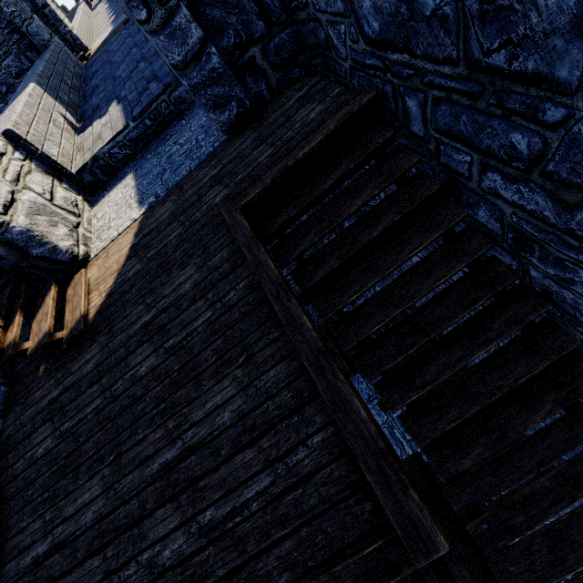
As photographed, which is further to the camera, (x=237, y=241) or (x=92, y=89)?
(x=92, y=89)

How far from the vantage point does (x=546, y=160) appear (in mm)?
2027

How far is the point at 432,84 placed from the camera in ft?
8.08

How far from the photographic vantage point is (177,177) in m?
4.47

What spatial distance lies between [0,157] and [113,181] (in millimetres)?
1586

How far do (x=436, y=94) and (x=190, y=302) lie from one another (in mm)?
2953

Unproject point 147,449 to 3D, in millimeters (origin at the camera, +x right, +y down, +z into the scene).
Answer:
(-1207, 1322, 2438)

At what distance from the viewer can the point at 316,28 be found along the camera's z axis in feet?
11.3

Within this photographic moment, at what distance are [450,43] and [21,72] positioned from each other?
15.7 metres

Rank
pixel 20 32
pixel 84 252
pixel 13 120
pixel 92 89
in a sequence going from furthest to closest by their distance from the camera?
pixel 20 32 → pixel 92 89 → pixel 13 120 → pixel 84 252

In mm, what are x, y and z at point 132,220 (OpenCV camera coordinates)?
(-2467, -1096, 4523)

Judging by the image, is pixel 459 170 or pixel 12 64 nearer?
pixel 459 170

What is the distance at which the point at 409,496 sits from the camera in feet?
4.81

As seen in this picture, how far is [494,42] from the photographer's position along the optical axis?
1.80m

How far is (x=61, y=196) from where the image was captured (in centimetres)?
497

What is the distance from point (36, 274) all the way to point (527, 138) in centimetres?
607

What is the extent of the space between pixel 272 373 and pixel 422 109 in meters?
2.80

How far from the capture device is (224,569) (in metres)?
1.77

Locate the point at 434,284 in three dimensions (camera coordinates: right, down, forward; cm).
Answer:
(143, -7, 293)

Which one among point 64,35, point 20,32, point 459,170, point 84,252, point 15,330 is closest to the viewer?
point 459,170

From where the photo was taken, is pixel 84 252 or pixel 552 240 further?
pixel 84 252

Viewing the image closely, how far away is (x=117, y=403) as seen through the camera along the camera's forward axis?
9.37 feet

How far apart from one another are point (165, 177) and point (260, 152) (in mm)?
1946
